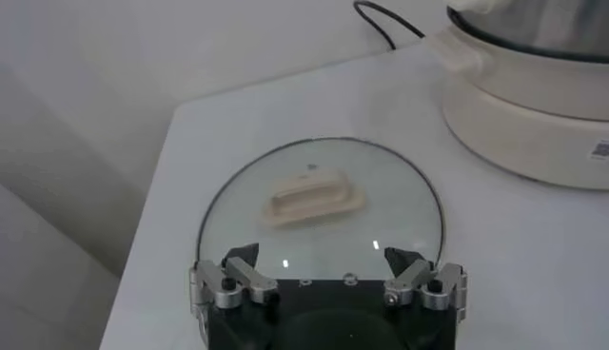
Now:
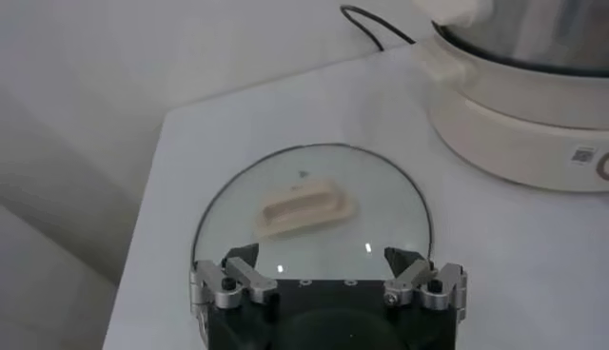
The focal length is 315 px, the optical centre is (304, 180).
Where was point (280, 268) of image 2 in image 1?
[285, 263]
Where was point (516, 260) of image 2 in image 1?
[531, 256]
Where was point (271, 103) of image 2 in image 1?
[281, 97]
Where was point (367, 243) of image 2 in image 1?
[375, 240]
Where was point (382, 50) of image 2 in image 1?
[393, 49]
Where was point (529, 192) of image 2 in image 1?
[545, 189]
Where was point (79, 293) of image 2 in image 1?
[82, 284]
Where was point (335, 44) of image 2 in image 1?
[346, 40]
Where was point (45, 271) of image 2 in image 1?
[49, 260]
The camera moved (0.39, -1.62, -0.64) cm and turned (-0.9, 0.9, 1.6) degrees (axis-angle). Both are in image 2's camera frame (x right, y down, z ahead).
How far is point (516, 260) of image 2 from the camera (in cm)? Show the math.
Match in image 1: (531, 256)
Lens distortion: small
Corrected for the turn = (531, 256) rotated by (0.9, -0.9, -1.6) degrees = (525, 244)
Parallax in y = 244 - 260 = -16 px
Pixels from centre = 244 - 180 = 64 px
Depth = (focal length * move down - pixels from centre * move ahead) / parallax = (315 * (-1.62) - 64 * (-0.64)) / (-16) = (-510.3 - (-40.96)) / (-16) = -469.34 / (-16) = 29.3 cm
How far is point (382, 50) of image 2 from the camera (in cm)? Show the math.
Match in image 1: (393, 49)
Lens distortion: small
Corrected for the turn = (393, 49) rotated by (0.9, -0.9, -1.6) degrees = (384, 41)
Parallax in y = 41 - 50 = -9 px, too small to triangulate
Estimated depth ~ 62.6 cm
